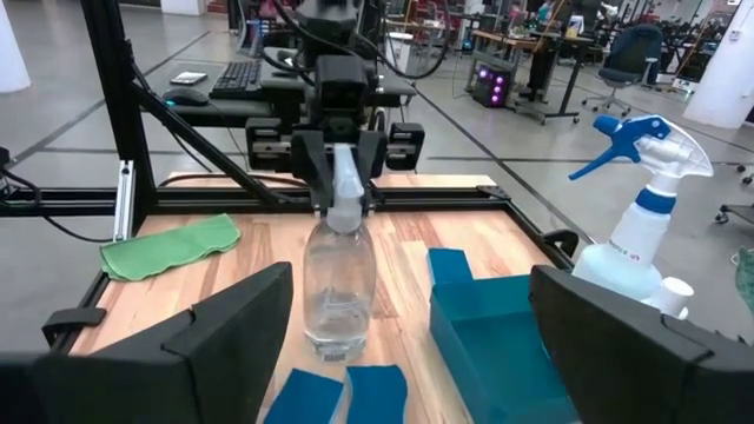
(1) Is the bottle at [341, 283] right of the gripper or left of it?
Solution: Left.
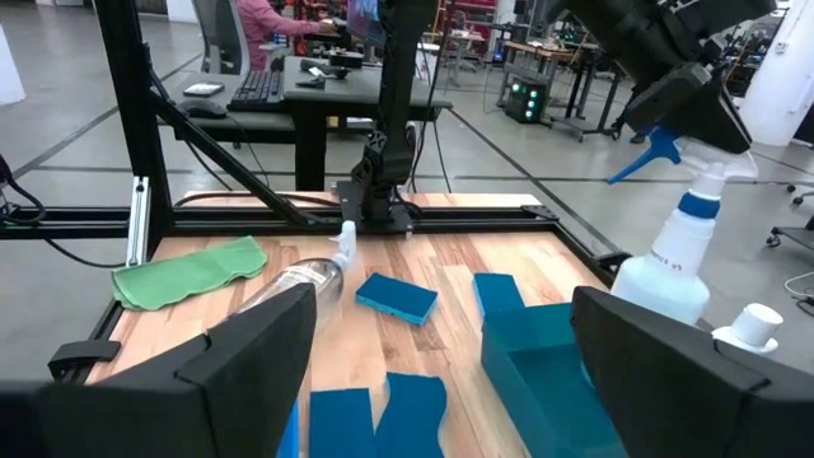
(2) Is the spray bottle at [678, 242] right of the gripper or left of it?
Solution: Right.
